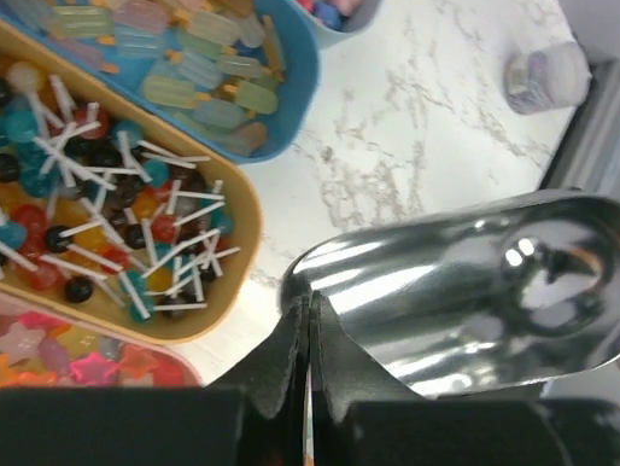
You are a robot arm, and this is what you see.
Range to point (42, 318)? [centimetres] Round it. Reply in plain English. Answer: Point (42, 318) sits 23 cm from the camera.
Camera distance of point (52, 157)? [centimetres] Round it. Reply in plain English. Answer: Measured from the camera, point (52, 157) is 22 cm away.
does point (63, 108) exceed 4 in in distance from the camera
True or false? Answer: True.
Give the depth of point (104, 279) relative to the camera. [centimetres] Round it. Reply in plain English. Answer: From the viewpoint of this photo, point (104, 279) is 25 cm away.
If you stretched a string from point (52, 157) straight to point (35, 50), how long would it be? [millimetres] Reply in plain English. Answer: Between point (52, 157) and point (35, 50), the distance is 47 mm.
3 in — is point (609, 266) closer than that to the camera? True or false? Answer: False.
